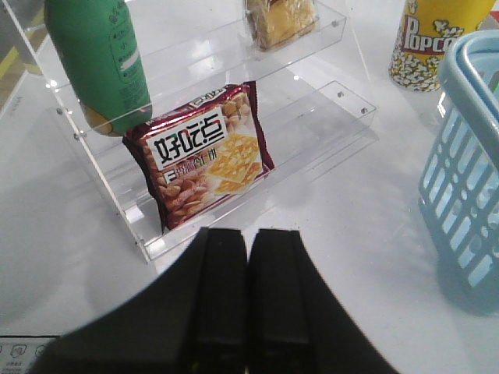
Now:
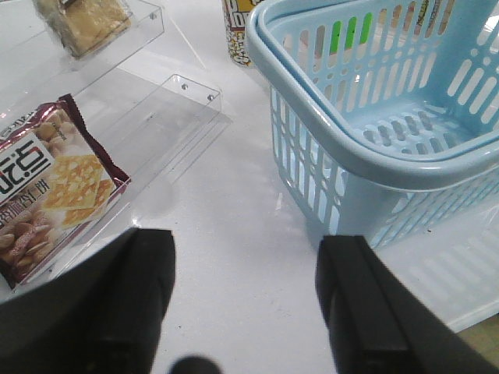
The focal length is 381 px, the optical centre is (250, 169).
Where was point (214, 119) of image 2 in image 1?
[360, 132]
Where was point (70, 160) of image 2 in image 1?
[238, 138]
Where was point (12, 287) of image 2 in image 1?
[162, 231]
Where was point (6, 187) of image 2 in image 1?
[188, 147]
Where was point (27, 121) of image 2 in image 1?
[217, 96]
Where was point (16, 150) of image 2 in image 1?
[204, 119]
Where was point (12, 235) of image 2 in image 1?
[179, 188]
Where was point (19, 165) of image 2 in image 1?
[202, 132]
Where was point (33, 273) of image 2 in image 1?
[182, 224]
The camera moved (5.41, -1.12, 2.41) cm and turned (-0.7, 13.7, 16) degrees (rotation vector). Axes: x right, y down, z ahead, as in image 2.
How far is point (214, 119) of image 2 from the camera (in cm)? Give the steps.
Match in image 1: (360, 132)
Lens distortion: small
Corrected for the turn = (360, 132) rotated by (0.7, -13.7, -16) degrees = (253, 113)
Shift in x = 253 - 214 = 39 px
Pixels from centre = 253 - 250 = 3 px
Depth = (focal length * move right - pixels from centre * move ahead) / shift = (381 * 5.41 - 3 * 2.41) / 39 = (2061.21 - 7.23) / 39 = 2053.98 / 39 = 52.7 cm
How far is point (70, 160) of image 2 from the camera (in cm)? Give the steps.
Match in image 1: (238, 138)
Lens distortion: small
Corrected for the turn = (238, 138) rotated by (0.7, -13.7, -16) degrees = (136, 150)
Shift in x = 136 - 70 = 66 px
Pixels from centre = 136 - 250 = -114 px
Depth = (focal length * move right - pixels from centre * move ahead) / shift = (381 * 5.41 - (-114) * 2.41) / 66 = (2061.21 - (-274.74)) / 66 = 2335.95 / 66 = 35.4 cm
